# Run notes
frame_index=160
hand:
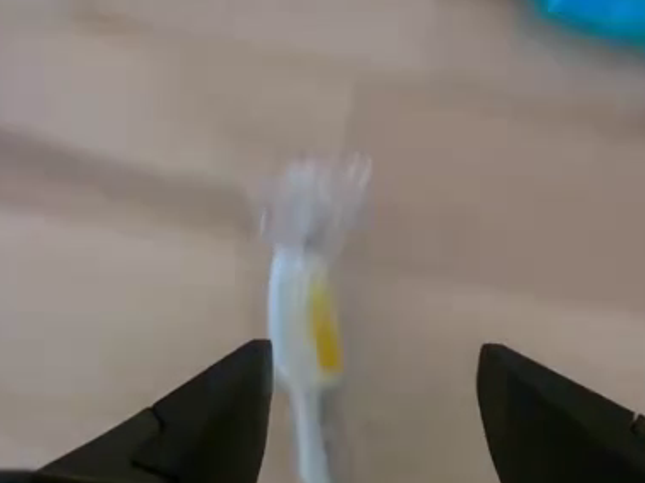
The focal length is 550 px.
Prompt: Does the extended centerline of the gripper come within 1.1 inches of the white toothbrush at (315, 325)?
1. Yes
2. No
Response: 1

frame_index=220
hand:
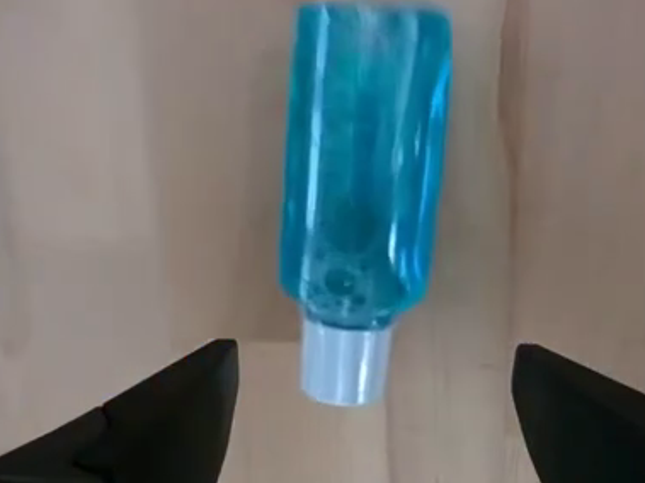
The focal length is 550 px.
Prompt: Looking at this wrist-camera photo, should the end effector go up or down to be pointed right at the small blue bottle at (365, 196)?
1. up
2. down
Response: 1

